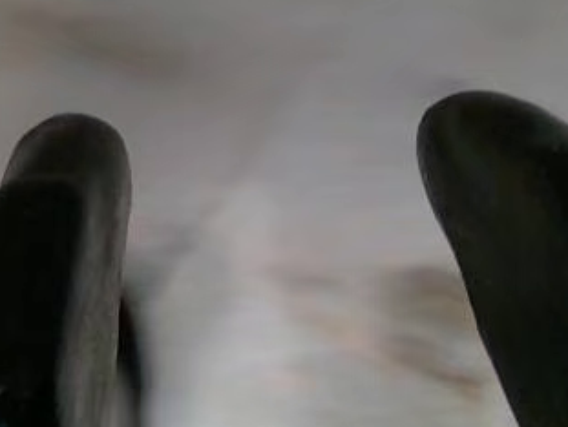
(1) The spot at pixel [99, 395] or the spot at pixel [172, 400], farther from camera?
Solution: the spot at pixel [172, 400]
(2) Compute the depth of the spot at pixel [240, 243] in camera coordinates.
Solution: 667 mm
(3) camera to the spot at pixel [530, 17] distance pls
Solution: 749 mm
